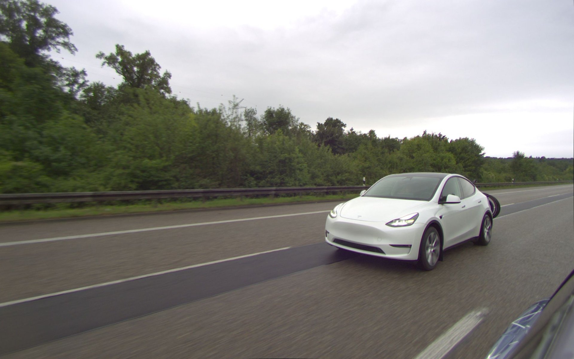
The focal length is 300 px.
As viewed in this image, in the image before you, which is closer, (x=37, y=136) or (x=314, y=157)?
(x=37, y=136)

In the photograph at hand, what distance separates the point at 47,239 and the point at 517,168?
3118 inches

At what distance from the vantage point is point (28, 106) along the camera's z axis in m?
14.0

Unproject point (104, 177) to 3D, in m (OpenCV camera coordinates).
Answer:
(-8.43, 0.06, 14.00)

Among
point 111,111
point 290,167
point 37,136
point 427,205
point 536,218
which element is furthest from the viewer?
point 111,111

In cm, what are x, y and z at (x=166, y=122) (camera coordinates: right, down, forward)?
(-609, -270, 1543)

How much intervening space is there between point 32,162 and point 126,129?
5918 mm

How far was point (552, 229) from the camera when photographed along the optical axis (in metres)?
8.53

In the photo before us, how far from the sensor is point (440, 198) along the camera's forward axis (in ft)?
17.8

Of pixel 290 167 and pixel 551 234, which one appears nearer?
pixel 551 234

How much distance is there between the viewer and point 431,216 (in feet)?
15.9

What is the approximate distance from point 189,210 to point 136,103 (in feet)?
22.5

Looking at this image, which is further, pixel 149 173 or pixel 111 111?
pixel 111 111

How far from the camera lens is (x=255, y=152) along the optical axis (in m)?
21.4

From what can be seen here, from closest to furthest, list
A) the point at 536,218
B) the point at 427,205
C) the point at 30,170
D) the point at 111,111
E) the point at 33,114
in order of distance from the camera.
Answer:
the point at 427,205, the point at 536,218, the point at 30,170, the point at 33,114, the point at 111,111

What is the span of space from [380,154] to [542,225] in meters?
27.6

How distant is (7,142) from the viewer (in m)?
13.0

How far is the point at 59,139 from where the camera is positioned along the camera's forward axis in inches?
558

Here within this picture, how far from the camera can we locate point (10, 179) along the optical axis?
36.0ft

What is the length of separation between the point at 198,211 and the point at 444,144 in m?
38.1

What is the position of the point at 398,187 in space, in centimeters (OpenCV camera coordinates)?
(291, 28, 745)

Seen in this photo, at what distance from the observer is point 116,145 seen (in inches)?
682

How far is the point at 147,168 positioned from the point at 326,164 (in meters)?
14.5
